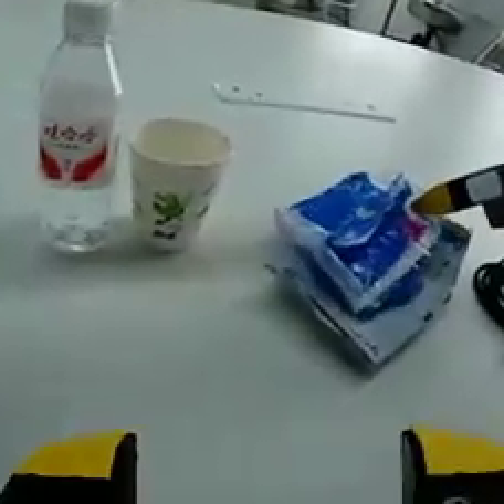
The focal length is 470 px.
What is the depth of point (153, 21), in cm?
81.9
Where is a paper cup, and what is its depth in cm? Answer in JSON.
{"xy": [164, 217], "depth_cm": 31.9}
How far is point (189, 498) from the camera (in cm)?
20.3
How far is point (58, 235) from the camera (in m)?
0.30
